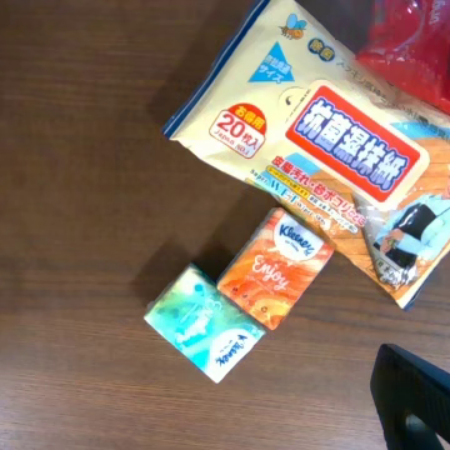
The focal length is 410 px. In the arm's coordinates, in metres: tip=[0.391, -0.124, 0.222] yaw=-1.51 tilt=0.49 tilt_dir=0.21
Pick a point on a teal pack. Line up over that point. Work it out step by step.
Teal pack: pixel (193, 316)
Where the gripper would land: (197, 281)
Gap right in the image: about -0.003 m
Gap up in the image: about -0.026 m
Image right, in the arm's axes = (cos(yaw), sin(yaw)) = (cos(-1.51), sin(-1.51)) = (0.061, -0.998)
Image up, in the arm's axes = (-sin(yaw), cos(yaw)) = (0.998, 0.061)
Move = gap right * image right + gap up * image up = -0.003 * (0.061, -0.998) + (-0.026) * (0.998, 0.061) = (-0.026, 0.001) m
New position = tip + move = (0.391, -0.124) + (-0.026, 0.001) = (0.365, -0.123) m
Distance to move = sqrt((-0.026)^2 + 0.001^2) = 0.026 m
Lined up before the move (within 0.02 m)? 0.026 >= 0.02, so no
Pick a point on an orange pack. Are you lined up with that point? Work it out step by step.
Orange pack: pixel (279, 263)
Where the gripper would land: (197, 281)
Gap right in the image: about 0.059 m
Gap up in the image: about 0.013 m
Image right, in the arm's axes = (cos(yaw), sin(yaw)) = (cos(-1.51), sin(-1.51)) = (0.061, -0.998)
Image up, in the arm's axes = (-sin(yaw), cos(yaw)) = (0.998, 0.061)
Move = gap right * image right + gap up * image up = 0.059 * (0.061, -0.998) + 0.013 * (0.998, 0.061) = (0.017, -0.058) m
New position = tip + move = (0.391, -0.124) + (0.017, -0.058) = (0.408, -0.182) m
Distance to move = sqrt(0.017^2 + (-0.058)^2) = 0.060 m
Lined up (within 0.02 m)? 0.060 >= 0.02, so no
